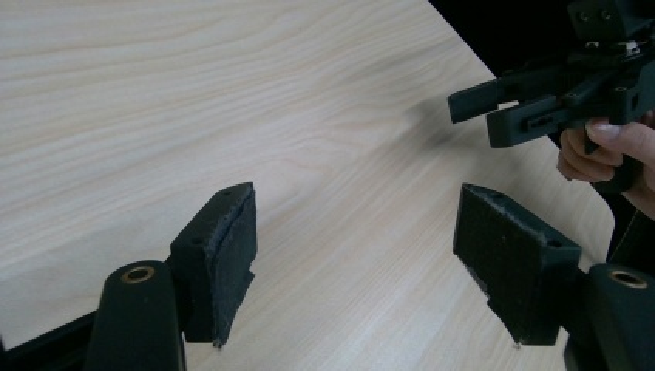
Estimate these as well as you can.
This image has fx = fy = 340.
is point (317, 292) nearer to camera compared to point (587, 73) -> yep
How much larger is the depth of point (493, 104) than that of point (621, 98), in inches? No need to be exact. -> roughly 3 in
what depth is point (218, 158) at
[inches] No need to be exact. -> roughly 8 in
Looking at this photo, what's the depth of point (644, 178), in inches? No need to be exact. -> roughly 10 in
